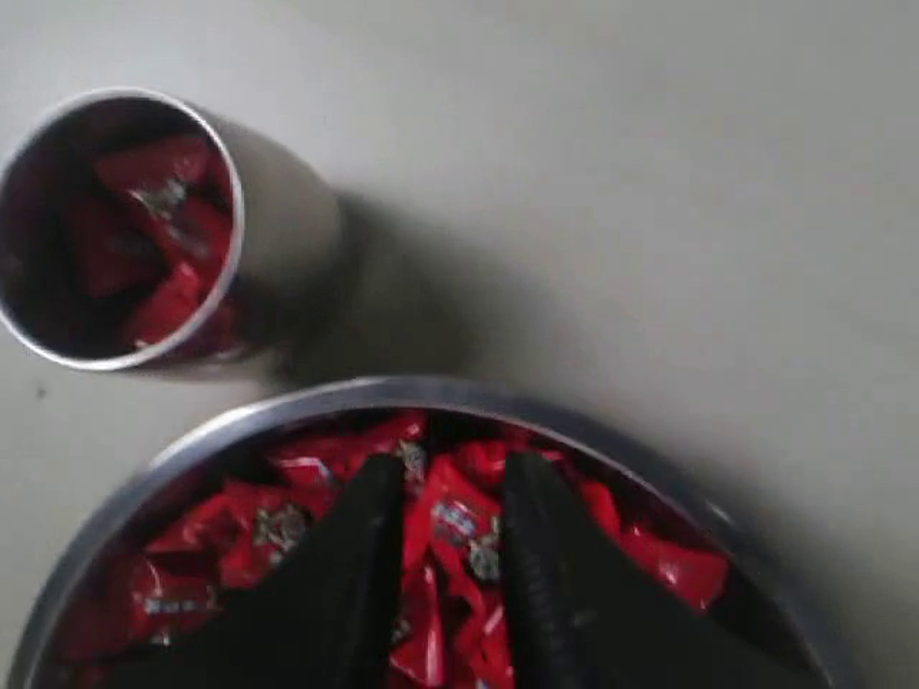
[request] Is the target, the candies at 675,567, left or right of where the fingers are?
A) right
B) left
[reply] A
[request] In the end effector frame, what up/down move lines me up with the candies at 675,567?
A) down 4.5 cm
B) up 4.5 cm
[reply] A
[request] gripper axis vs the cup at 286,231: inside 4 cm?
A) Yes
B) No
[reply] B
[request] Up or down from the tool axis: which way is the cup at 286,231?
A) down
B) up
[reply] B
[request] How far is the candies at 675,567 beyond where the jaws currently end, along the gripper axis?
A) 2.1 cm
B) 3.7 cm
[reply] B
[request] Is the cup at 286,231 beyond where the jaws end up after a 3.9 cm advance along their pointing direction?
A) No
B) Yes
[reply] B
